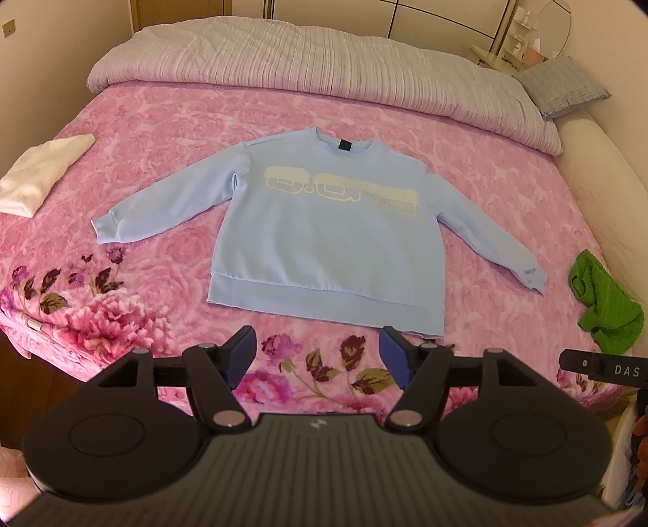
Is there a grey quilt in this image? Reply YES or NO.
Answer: YES
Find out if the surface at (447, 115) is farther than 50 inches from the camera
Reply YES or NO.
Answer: NO
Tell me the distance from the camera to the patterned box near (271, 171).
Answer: Can't see any patterned box
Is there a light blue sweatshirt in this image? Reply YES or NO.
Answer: YES
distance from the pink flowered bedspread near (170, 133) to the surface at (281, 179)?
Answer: Approximately 15 inches
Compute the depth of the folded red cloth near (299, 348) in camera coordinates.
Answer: Not in this picture
